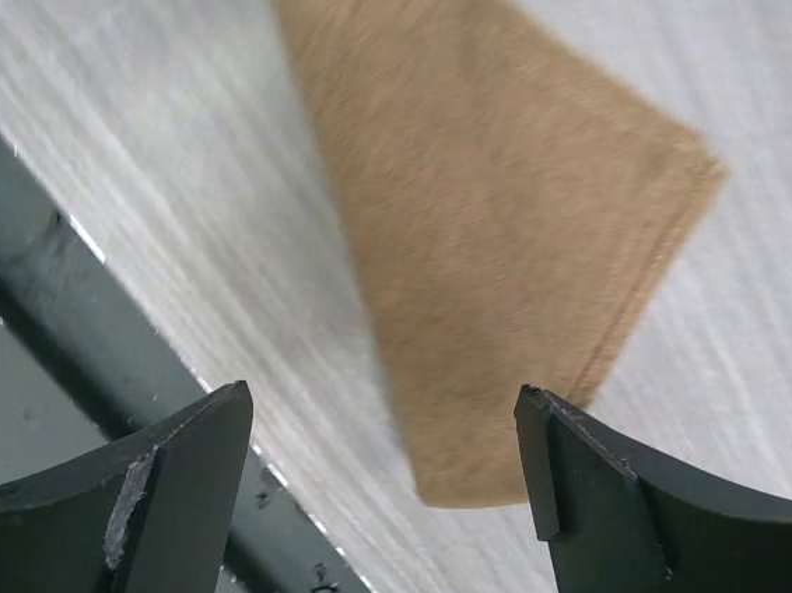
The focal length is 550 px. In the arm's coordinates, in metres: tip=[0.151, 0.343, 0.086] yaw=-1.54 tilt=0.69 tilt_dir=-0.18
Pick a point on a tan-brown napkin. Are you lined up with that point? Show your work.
Tan-brown napkin: at (519, 199)
Where the gripper would land if lowered vertically: (356, 342)
Offset right in the image ≈ 0.067 m
Offset up in the image ≈ 0.057 m
Image right, in the arm's axes = (cos(yaw), sin(yaw)) = (cos(-1.54), sin(-1.54)) = (0.031, -1.000)
Image up, in the arm's axes = (-sin(yaw), cos(yaw)) = (1.000, 0.031)
Move = offset right · image right + offset up · image up = 0.067 · (0.031, -1.000) + 0.057 · (1.000, 0.031) = (0.059, -0.065) m
New position = tip + move = (0.151, 0.343) + (0.059, -0.065) = (0.210, 0.278) m
Distance to move = √(0.059² + (-0.065)²) = 0.088 m
Lined up (within 0.02 m)? 0.088 ≥ 0.02, so no
